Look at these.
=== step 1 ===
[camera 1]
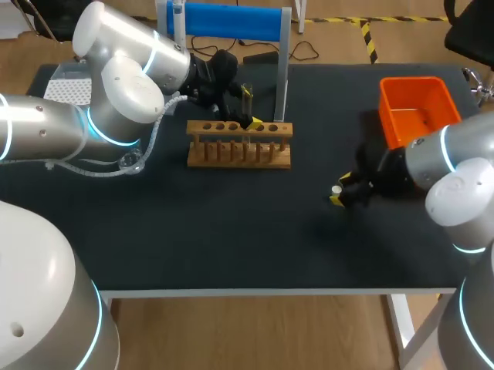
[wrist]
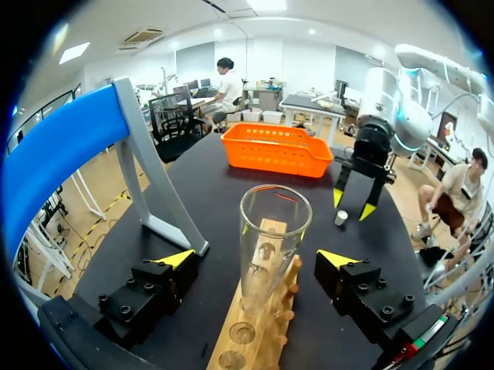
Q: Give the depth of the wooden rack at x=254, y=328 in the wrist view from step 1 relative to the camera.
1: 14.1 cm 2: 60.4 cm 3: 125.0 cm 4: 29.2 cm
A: 1
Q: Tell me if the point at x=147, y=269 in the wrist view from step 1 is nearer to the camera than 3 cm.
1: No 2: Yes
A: 1
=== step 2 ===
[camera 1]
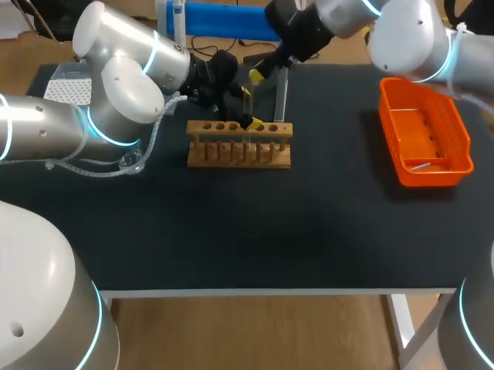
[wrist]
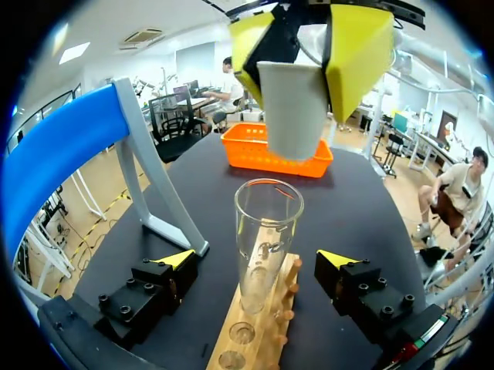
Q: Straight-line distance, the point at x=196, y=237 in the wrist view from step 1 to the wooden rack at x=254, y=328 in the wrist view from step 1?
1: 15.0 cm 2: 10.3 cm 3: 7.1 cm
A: 1
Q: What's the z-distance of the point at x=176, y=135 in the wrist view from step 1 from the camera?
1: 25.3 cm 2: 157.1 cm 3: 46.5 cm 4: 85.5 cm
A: 2
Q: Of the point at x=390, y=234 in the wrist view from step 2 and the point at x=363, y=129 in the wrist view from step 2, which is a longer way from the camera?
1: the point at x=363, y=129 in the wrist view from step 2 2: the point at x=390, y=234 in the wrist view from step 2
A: 1
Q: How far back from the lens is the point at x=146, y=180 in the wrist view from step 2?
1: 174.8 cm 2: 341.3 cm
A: 1
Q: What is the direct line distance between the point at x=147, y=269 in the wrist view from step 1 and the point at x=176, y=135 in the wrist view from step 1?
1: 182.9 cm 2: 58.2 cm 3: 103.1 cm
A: 1
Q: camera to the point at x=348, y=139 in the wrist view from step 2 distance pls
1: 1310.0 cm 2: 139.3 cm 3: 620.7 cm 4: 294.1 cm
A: 4
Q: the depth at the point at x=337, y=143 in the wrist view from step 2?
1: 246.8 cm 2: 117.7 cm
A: 1
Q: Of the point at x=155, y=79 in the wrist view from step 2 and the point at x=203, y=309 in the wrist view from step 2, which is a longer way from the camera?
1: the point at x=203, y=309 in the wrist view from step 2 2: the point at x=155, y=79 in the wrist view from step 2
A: 2
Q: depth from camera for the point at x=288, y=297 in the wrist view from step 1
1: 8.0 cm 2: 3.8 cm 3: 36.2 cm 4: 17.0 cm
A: 4
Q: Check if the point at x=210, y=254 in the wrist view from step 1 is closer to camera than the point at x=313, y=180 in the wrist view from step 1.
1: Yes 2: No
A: 1
